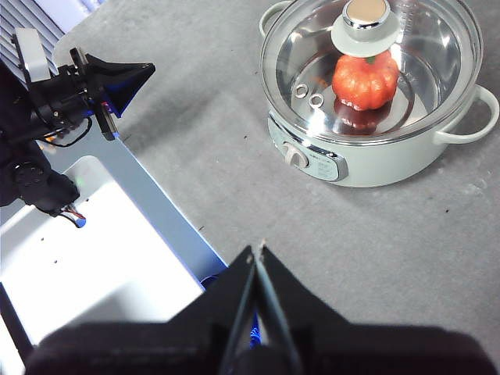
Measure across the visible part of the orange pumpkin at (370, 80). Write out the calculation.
Physical size: about 7.7 cm
Edge pixels: (332, 85), (397, 78)
Size in pixels = sqrt((397 - 332)^2 + (85 - 78)^2) = 65 px
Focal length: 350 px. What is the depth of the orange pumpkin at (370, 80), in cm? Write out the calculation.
Depth = focal length * physical size / size in pixels = 350 * 7.7 / 65 = 41.5 cm
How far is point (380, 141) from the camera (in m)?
0.357
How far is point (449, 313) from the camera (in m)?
0.404
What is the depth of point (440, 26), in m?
0.412
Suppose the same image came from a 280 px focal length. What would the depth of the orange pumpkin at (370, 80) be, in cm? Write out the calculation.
Depth = focal length * physical size / size in pixels = 280 * 7.7 / 65 = 33.2 cm
